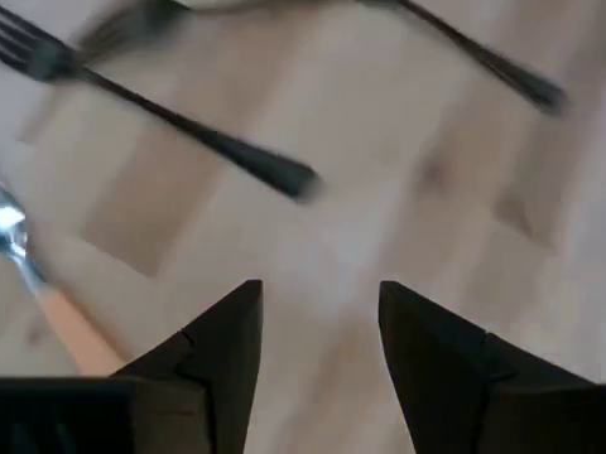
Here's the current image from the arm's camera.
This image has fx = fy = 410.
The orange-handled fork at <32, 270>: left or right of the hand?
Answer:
The answer is left.
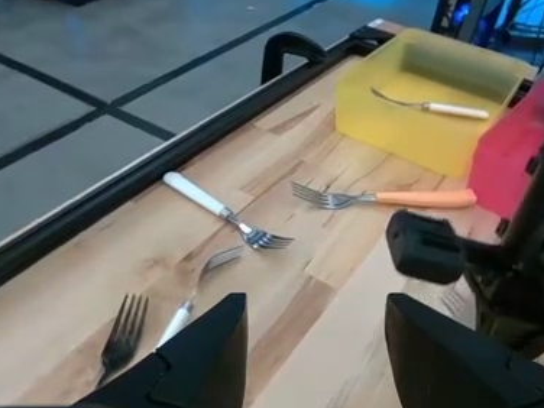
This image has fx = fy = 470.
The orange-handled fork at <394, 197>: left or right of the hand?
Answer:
The answer is right.
